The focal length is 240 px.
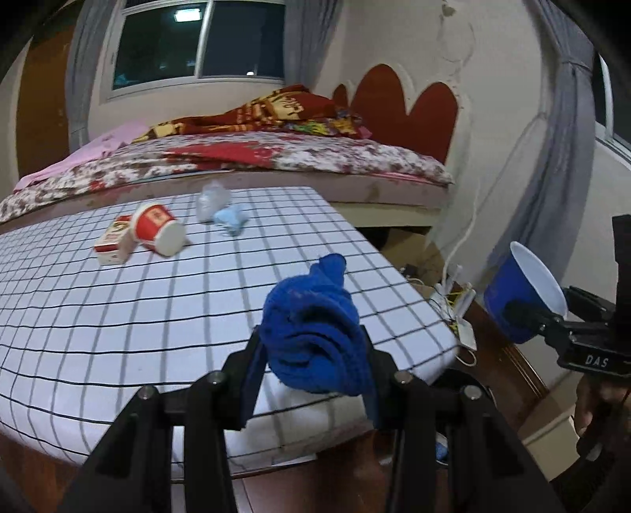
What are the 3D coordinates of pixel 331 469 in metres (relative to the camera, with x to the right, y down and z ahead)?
(0.055, 0.475, 0.424)

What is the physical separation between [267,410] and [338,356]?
11.1cm

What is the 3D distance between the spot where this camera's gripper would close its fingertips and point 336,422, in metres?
0.11

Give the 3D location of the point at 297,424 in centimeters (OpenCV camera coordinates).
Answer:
(-0.9, 12.5, 16.5)

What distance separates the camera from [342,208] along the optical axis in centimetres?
79.2

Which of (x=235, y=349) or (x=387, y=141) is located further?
(x=387, y=141)

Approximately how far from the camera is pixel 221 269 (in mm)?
303

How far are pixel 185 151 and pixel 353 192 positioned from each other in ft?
1.75

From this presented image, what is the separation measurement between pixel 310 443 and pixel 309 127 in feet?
4.87

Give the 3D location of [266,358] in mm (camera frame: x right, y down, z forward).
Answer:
(-20, 42, 107)

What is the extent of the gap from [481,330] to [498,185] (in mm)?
625

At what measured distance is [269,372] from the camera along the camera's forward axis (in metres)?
0.19

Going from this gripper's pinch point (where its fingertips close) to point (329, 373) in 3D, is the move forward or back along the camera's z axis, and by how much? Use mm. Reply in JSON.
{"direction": "back", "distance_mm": 32}

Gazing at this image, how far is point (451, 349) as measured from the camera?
22.7cm

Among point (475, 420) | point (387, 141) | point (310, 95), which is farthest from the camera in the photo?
point (310, 95)

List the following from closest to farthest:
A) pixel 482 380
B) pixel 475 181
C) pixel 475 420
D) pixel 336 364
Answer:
pixel 475 420 → pixel 336 364 → pixel 482 380 → pixel 475 181

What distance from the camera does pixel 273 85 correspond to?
1.62 m

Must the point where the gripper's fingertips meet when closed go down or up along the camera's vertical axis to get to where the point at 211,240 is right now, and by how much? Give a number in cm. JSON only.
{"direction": "up", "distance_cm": 8.0}

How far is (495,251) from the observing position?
0.64 m

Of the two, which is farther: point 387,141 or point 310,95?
point 310,95

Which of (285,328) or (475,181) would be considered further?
(475,181)

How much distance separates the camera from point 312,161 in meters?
0.66

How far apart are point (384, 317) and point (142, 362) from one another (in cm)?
25.8

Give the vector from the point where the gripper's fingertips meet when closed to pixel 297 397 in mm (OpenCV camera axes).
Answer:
(-9, 69, 46)

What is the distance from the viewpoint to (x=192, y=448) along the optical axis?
4.4cm

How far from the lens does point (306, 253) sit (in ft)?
1.16

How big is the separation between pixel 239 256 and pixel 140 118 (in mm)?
2006
